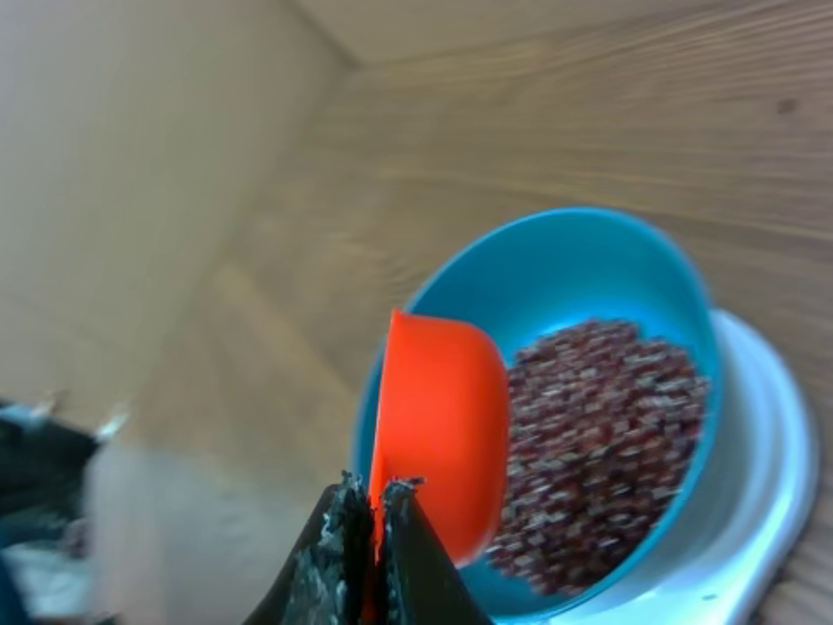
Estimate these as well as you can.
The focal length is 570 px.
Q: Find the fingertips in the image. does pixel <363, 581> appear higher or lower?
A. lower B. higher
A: A
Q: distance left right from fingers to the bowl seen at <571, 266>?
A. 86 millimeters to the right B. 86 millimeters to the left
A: A
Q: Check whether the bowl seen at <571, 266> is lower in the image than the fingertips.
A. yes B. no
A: B
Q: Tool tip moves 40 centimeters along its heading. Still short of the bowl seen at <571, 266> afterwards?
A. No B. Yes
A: A
